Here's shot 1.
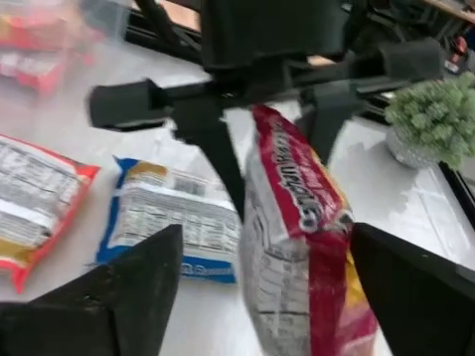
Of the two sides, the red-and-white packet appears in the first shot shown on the right.
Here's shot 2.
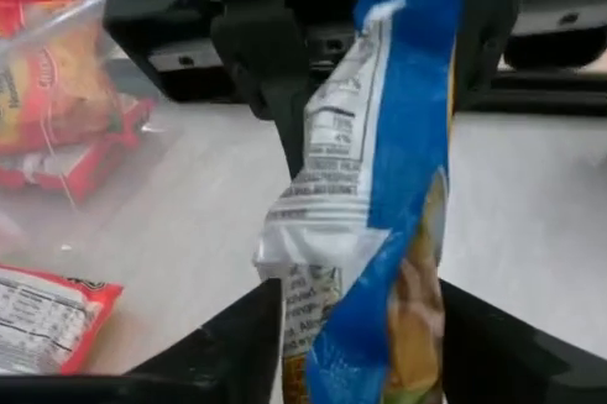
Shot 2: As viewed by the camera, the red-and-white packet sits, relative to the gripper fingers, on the left.
